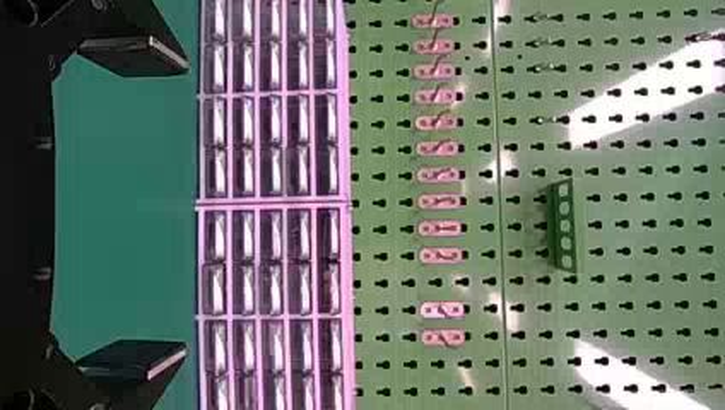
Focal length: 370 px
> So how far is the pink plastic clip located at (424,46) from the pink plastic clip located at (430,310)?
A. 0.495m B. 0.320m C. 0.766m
A
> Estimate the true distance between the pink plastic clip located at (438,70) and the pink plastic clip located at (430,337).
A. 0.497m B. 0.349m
A
